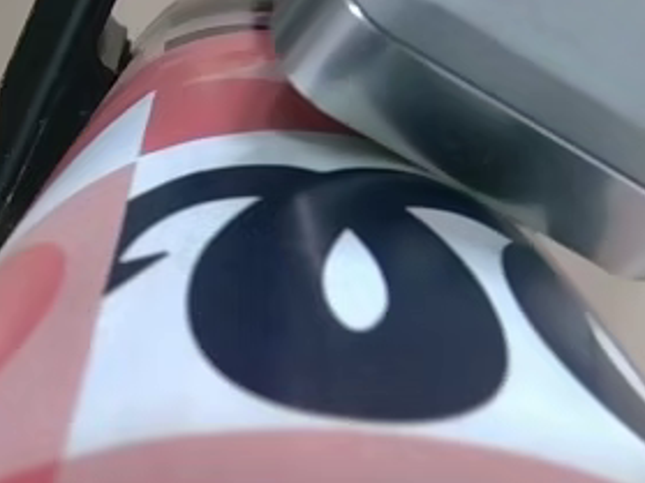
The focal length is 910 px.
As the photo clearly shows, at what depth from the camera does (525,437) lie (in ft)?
0.171

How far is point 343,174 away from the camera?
77 millimetres

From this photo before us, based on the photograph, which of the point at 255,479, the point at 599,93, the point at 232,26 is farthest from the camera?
the point at 232,26

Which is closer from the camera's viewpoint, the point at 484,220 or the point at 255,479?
the point at 255,479

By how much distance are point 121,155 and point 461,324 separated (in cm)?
4.3

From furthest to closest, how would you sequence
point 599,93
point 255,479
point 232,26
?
point 232,26 → point 599,93 → point 255,479

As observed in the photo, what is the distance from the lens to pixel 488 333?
62 millimetres

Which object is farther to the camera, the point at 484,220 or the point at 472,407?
the point at 484,220

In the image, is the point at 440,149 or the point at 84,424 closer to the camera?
the point at 84,424

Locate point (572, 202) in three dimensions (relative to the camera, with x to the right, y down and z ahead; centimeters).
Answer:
(2.0, -0.3, 7.7)

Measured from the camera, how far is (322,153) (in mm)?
81

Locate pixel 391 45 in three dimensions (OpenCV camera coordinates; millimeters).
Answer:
(5, -14, 68)

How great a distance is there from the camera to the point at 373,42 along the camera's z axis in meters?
0.069

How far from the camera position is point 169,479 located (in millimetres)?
45

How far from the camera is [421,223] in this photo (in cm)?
7.3

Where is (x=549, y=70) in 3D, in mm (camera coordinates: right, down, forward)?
(15, -12, 65)

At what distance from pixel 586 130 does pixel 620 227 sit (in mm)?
12

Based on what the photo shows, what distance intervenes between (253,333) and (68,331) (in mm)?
15

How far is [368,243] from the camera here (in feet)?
0.223

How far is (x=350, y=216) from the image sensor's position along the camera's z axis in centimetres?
7.1

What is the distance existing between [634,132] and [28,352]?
0.046 m

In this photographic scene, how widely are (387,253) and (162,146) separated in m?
0.030
